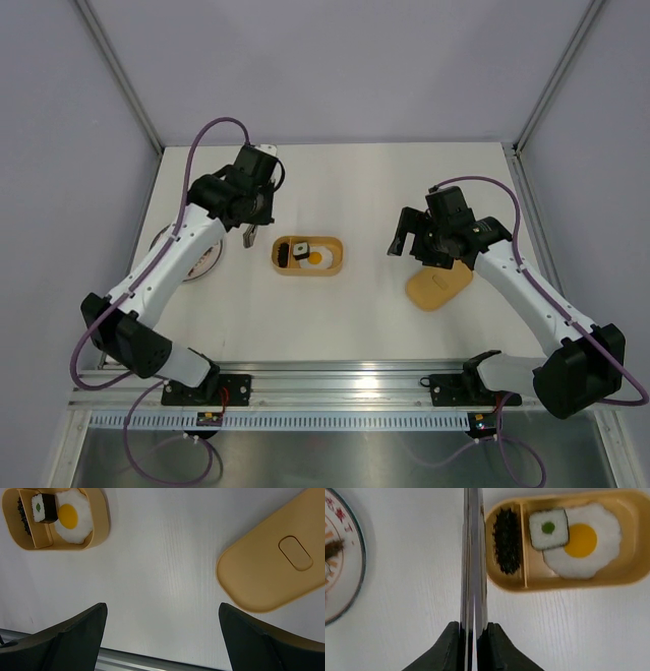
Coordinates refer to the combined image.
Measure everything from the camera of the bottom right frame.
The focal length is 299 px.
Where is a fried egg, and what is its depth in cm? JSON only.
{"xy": [581, 542], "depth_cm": 34.1}
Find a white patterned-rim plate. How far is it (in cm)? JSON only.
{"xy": [342, 505], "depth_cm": 34.4}
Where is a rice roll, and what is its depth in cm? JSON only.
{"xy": [549, 528], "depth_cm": 32.3}
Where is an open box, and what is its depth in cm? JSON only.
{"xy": [648, 521], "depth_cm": 32.3}
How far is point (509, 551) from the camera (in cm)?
33.5
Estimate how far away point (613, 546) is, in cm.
34.3
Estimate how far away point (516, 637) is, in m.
0.383
